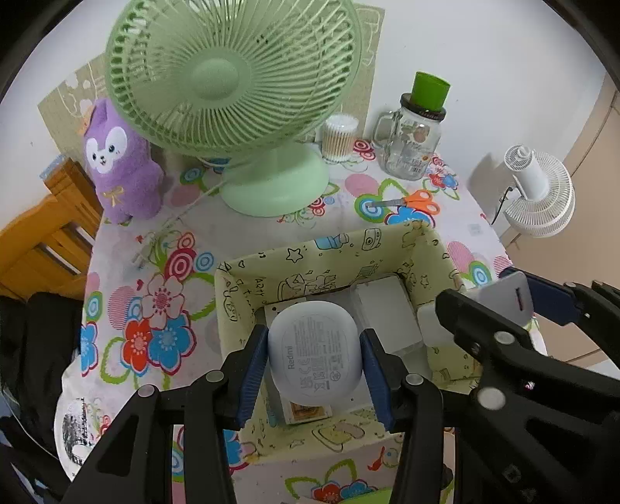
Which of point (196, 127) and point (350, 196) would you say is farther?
point (350, 196)

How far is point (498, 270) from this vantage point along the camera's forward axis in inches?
11.82

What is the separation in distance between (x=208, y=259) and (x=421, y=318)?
262 millimetres

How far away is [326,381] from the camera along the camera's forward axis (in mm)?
101

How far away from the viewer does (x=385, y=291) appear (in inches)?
9.39

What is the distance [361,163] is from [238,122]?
0.931 ft

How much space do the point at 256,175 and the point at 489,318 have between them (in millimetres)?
341

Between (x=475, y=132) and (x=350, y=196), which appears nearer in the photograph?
(x=350, y=196)

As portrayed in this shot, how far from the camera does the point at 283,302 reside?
0.241 meters

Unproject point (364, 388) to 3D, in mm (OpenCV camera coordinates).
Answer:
(54, 122, 221)

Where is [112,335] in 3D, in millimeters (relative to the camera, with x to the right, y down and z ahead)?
(-279, 90, 236)

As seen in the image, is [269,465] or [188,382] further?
[188,382]

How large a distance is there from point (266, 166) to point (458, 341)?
0.329 metres

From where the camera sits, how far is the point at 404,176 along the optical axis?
0.370 m

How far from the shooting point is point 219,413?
0.061 m

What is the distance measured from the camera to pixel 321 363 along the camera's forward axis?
103 mm

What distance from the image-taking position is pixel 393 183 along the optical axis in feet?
1.217

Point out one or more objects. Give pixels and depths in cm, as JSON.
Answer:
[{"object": "pale green fabric storage box", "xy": [310, 254], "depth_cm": 19.3}, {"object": "charger", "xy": [506, 297], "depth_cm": 8.6}, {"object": "white Redmi earbud case", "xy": [315, 351], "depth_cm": 10.5}]
